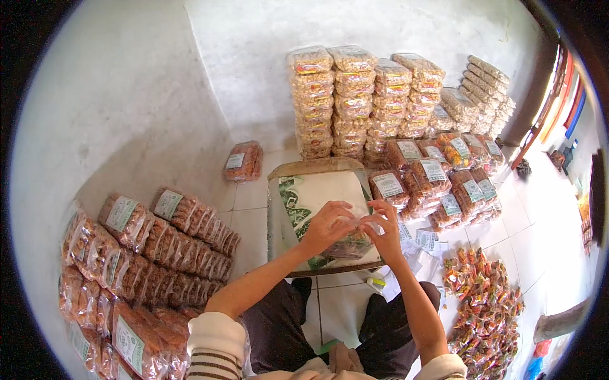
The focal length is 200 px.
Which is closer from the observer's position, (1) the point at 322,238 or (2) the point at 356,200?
(1) the point at 322,238

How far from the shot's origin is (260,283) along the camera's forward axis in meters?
0.32

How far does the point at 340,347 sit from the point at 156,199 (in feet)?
2.36

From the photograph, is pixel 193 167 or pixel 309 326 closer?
pixel 309 326

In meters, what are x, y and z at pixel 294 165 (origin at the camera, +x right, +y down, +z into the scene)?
(-0.050, -0.124, 0.755)

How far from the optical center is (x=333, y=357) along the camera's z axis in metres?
0.33

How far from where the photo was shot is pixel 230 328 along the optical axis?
22.0cm

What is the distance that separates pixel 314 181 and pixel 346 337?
628 mm

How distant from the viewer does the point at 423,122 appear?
2.431 feet

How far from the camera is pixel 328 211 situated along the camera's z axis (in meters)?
0.39

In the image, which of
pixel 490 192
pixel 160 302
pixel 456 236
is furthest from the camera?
pixel 456 236

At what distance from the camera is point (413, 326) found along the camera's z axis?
0.28 metres

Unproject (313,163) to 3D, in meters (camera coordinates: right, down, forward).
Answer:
(0.026, -0.132, 0.752)

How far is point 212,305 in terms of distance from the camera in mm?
260

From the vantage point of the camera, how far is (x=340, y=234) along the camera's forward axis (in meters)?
0.38

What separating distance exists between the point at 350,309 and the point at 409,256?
0.34m

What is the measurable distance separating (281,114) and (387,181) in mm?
639

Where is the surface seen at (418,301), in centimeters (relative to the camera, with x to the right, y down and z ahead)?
(21.5, 20.1, 29.0)

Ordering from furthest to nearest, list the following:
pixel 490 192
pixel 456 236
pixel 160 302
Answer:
pixel 456 236 → pixel 490 192 → pixel 160 302

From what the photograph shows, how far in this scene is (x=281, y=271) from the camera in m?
0.35

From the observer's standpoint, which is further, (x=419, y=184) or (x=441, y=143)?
(x=441, y=143)

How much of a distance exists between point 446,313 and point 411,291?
0.57 m

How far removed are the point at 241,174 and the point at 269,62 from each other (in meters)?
0.58
